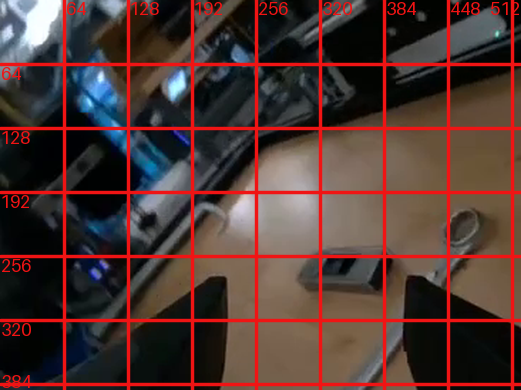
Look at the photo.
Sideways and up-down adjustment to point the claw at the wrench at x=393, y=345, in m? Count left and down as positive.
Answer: [-0.04, 0.08]
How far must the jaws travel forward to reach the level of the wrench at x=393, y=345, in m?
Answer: 0.08
